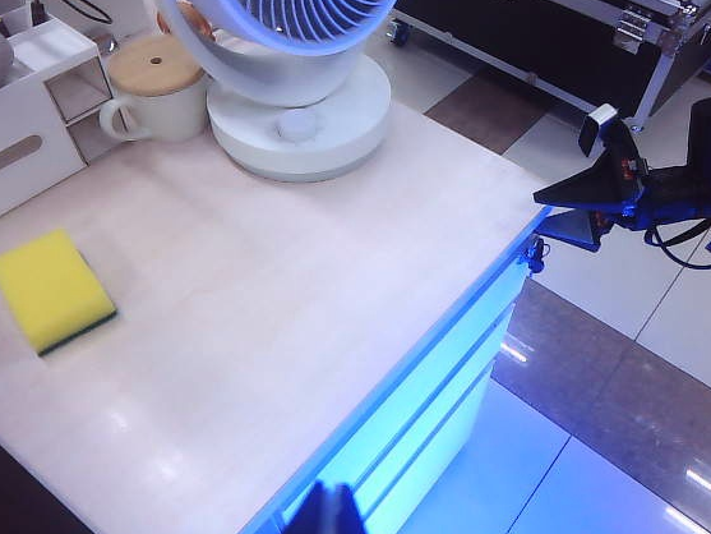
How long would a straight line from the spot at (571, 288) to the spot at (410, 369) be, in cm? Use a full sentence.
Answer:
The segment joining the spot at (571, 288) and the spot at (410, 369) has a length of 109.7 cm.
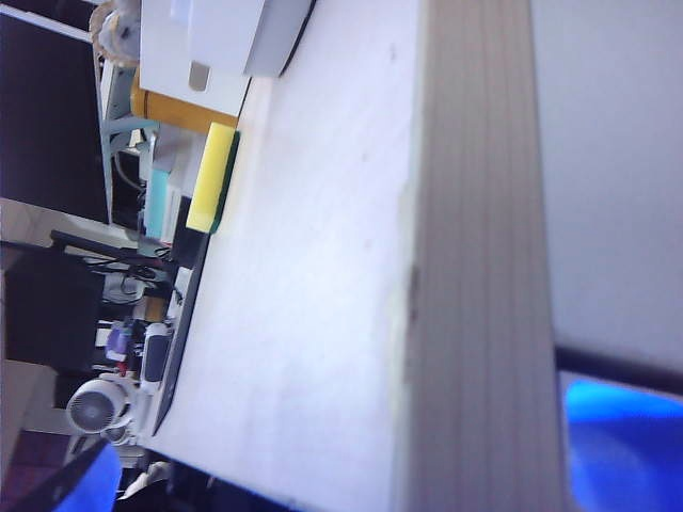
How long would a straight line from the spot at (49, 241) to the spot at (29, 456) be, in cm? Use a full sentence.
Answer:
The segment joining the spot at (49, 241) and the spot at (29, 456) has a length of 499.4 cm.
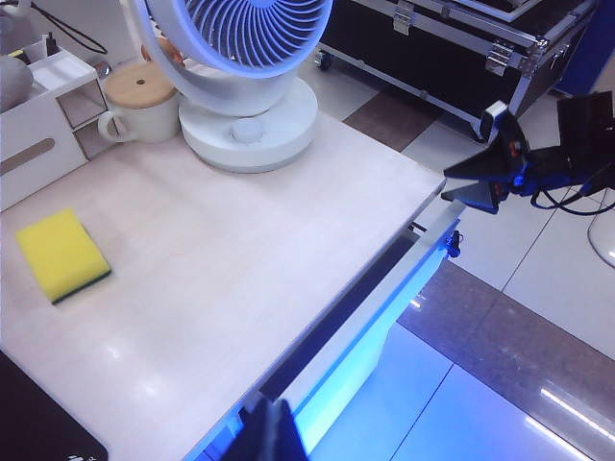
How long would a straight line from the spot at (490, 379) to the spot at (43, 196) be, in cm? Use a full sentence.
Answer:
The segment joining the spot at (490, 379) and the spot at (43, 196) has a length of 118.0 cm.
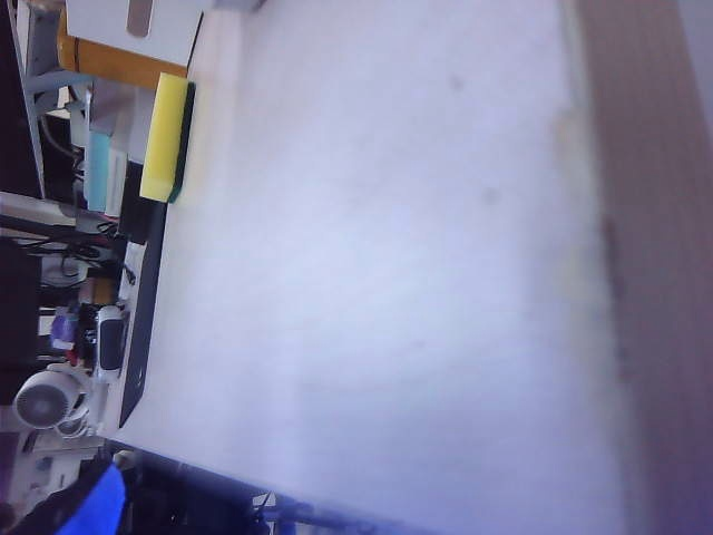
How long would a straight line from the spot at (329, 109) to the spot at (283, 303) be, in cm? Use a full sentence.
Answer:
The segment joining the spot at (329, 109) and the spot at (283, 303) has a length of 5.2 cm.
